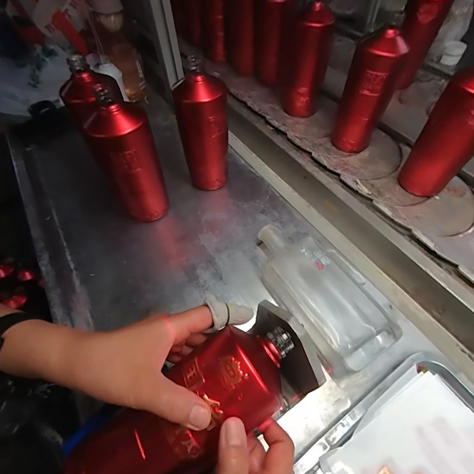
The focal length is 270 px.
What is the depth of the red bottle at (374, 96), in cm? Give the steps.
Opposite edges: (389, 25), (347, 152)
Actual span: about 24.4 cm
Span in the image = sqrt((389 - 347)^2 + (152 - 25)^2) = 134 px
Distance from the camera = focal length * actual span / span in the image = 270 * 24.4 / 134 = 49.2 cm
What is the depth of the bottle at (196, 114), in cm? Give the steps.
Opposite edges: (196, 56), (202, 190)
Actual span: about 23.3 cm
Span in the image = sqrt((202 - 196)^2 + (190 - 56)^2) = 134 px
Distance from the camera = focal length * actual span / span in the image = 270 * 23.3 / 134 = 46.9 cm
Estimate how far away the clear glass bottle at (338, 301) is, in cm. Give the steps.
Opposite edges: (268, 224), (371, 362)
Actual span: about 24.3 cm
Span in the image = sqrt((371 - 268)^2 + (362 - 224)^2) = 172 px
Distance from the camera = focal length * actual span / span in the image = 270 * 24.3 / 172 = 38.1 cm
